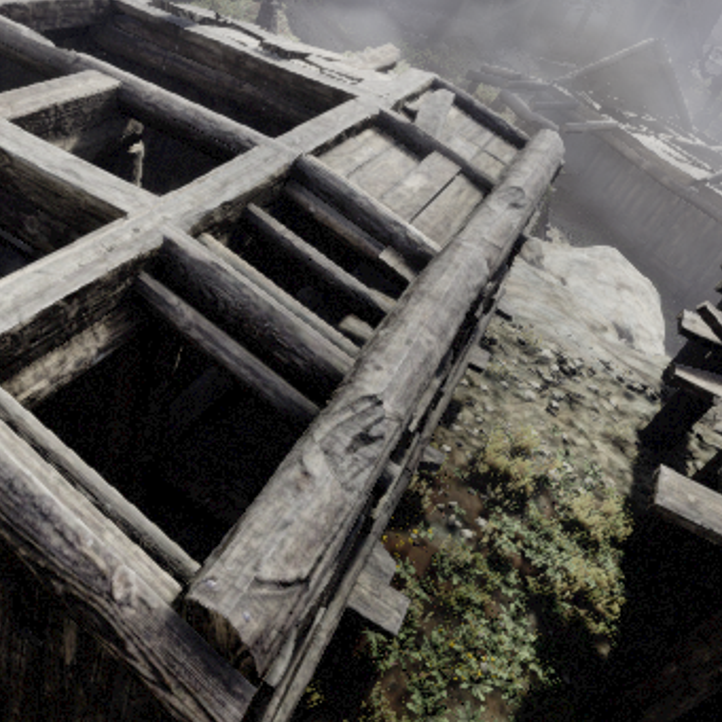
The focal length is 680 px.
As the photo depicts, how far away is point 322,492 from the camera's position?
3845 mm

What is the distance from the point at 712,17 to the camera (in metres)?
51.5

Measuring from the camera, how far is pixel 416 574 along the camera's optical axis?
7929 mm

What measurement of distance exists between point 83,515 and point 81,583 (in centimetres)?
31

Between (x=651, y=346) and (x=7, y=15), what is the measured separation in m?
19.3

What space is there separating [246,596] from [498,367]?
8.57 meters

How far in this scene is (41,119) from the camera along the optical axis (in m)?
5.97

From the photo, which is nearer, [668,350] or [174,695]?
[174,695]

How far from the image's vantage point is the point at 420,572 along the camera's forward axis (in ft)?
26.5

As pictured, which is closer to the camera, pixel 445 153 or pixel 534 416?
pixel 445 153

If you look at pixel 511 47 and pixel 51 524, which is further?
pixel 511 47

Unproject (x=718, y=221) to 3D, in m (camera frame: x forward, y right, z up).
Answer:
(24.59, 12.39, 5.05)

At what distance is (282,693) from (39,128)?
17.2 feet

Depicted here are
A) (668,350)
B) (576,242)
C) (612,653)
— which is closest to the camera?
(612,653)

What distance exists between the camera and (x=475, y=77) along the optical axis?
31496mm

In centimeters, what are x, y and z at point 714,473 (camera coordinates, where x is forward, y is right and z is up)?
(814, 383, -115)

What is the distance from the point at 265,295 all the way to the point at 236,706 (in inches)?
107

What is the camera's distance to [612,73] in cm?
3213

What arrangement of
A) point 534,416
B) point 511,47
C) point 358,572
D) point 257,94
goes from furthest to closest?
point 511,47, point 534,416, point 257,94, point 358,572

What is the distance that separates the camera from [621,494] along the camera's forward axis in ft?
33.0

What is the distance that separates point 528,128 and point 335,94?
25.8 metres

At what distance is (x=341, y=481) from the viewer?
4.07 meters

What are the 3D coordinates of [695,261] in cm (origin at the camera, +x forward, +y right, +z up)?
(2538, 1188, 376)
